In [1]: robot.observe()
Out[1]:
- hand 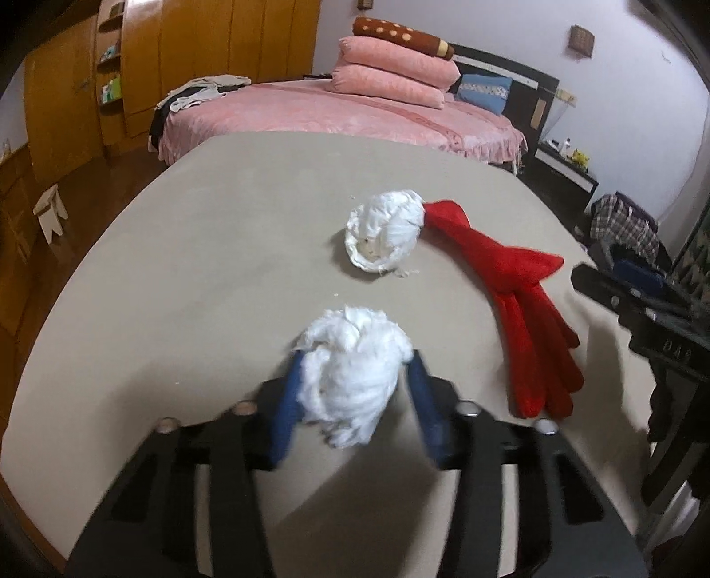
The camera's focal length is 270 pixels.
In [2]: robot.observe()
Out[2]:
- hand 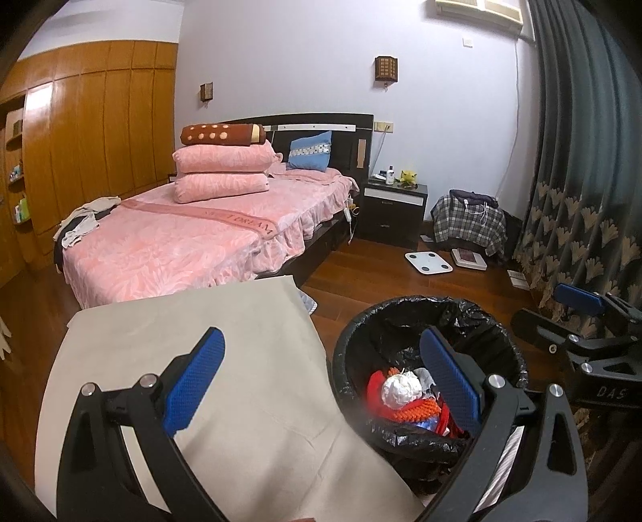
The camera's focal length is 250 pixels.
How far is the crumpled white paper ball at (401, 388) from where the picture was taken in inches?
13.6
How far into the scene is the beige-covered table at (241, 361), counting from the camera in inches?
14.0
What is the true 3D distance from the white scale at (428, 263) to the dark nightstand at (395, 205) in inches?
19.7
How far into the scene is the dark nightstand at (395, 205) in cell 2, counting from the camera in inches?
70.3
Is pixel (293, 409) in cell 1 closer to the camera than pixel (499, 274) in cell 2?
Yes.
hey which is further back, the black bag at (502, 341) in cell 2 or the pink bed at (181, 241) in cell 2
pink bed
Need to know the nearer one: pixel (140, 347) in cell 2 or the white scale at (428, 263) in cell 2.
pixel (140, 347) in cell 2
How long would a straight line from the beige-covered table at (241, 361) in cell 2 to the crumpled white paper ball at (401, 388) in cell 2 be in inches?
10.2
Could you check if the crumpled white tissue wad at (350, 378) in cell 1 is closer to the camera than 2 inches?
No.
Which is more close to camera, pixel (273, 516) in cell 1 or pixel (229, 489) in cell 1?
pixel (229, 489) in cell 1
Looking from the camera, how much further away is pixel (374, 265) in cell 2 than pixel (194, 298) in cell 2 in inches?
46.5
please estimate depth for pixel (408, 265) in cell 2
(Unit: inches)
65.9
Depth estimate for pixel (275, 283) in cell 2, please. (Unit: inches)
21.8
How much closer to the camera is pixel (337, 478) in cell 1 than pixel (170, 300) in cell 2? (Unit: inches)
14.8
